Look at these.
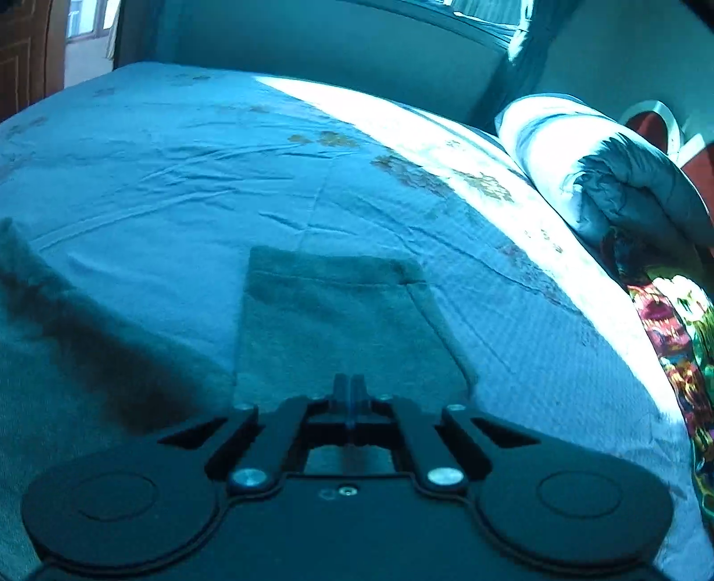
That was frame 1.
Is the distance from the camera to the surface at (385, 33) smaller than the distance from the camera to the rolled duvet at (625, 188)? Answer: no
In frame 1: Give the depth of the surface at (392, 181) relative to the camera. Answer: 42.0 centimeters
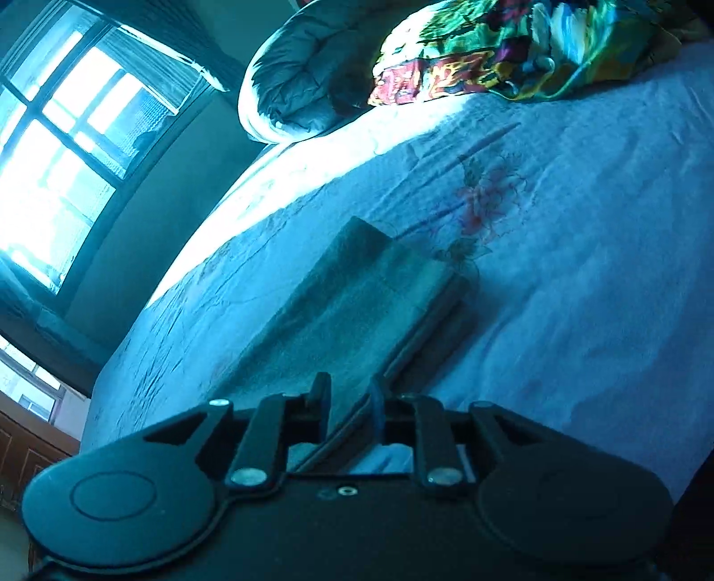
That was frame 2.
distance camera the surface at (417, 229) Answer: 26.1 centimeters
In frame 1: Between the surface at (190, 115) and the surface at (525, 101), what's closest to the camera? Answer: the surface at (190, 115)
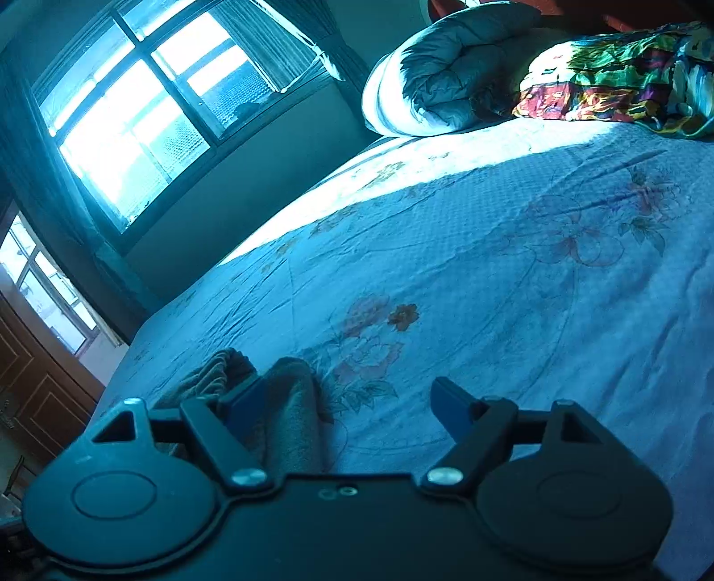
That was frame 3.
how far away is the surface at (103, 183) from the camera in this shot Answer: 165.0 centimeters
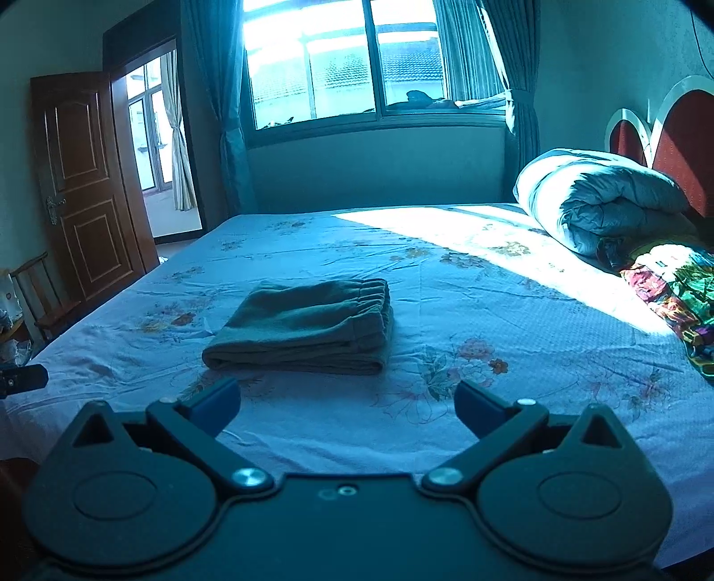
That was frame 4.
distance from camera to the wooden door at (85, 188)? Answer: 173.7 centimeters
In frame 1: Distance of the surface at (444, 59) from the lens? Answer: 121.2 centimeters
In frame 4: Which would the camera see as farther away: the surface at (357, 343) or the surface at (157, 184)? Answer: the surface at (157, 184)
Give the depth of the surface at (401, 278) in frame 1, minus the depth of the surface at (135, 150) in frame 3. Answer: -136.0 centimeters
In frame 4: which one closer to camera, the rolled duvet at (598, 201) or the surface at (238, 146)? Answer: the rolled duvet at (598, 201)
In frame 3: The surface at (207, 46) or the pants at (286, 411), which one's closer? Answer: the pants at (286, 411)
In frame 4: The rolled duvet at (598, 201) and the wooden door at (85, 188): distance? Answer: 288.2 centimeters
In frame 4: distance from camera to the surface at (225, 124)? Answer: 168.4 centimeters
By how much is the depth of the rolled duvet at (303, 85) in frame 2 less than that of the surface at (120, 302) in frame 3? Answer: 109.2 centimeters
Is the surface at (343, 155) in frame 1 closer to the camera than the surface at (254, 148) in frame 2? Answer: yes
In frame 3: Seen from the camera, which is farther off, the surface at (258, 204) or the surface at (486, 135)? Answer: the surface at (258, 204)
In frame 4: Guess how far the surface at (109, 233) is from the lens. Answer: 203.1 centimeters
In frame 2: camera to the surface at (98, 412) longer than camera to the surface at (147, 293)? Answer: no
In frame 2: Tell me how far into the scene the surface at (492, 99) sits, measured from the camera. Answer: 30.3 centimeters
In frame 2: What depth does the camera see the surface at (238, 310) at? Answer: 40.9 centimeters
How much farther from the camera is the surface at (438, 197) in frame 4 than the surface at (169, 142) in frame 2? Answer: 39.7 centimeters
